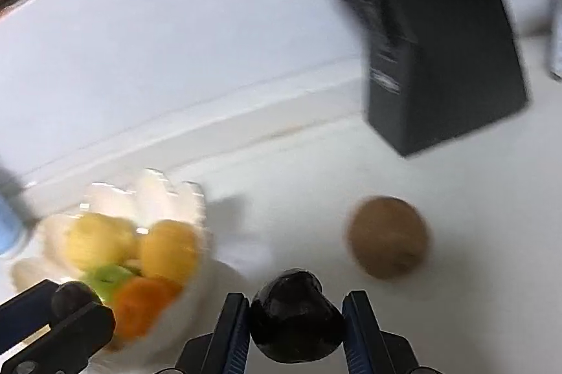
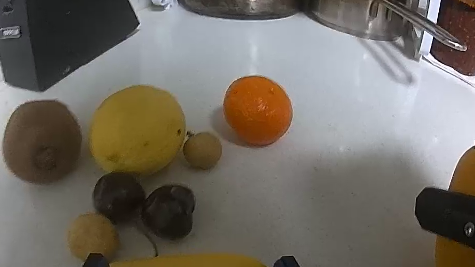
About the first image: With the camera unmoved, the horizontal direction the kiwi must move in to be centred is left.
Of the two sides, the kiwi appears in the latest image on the left.
